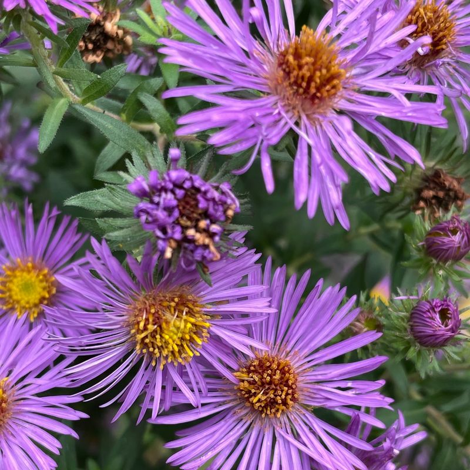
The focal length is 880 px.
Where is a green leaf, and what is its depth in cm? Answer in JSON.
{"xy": [116, 131], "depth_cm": 15.5}
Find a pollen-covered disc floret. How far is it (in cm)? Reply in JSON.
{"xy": [308, 74], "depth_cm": 14.9}
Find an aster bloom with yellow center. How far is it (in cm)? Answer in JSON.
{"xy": [161, 325], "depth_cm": 15.2}
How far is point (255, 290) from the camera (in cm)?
15.0
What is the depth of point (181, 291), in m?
0.154
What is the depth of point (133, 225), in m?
0.139
